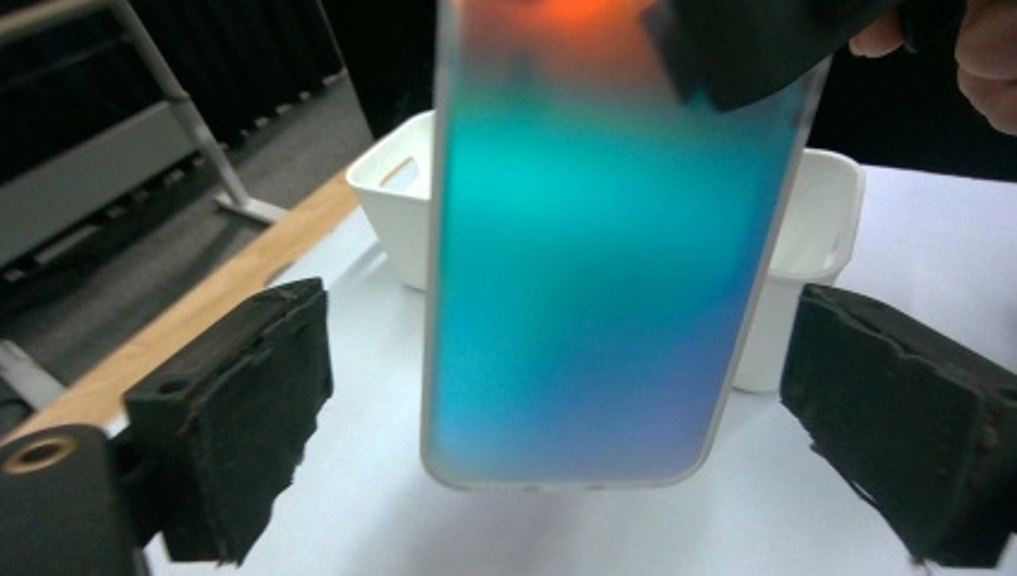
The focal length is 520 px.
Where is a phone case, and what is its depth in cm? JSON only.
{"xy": [608, 186], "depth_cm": 9.7}
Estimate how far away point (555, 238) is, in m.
0.100
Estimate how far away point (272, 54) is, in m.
2.195
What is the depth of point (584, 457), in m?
0.125
